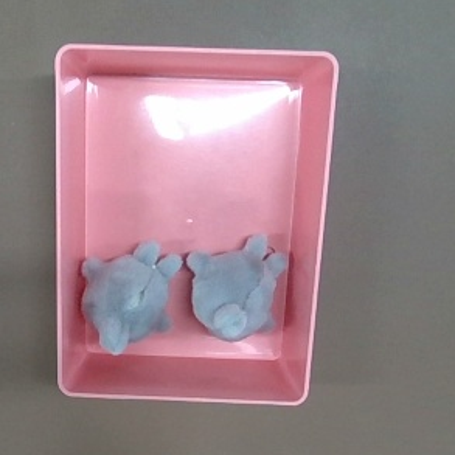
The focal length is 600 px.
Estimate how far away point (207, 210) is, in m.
0.640
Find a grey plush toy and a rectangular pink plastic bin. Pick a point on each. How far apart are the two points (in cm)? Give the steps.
Grey plush toy: at (125, 297), depth ≈ 59.2 cm
Rectangular pink plastic bin: at (194, 148), depth ≈ 62.3 cm
Offset in the image plane ≈ 17.0 cm
Depth offset = 62.3 − 59.2 = 3.1 cm
Distance = √(offset in the image plane² + depth offset²) = √(17.0² + 3.1²) = 17.3 cm
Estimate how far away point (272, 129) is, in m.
0.614
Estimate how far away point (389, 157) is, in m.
0.615
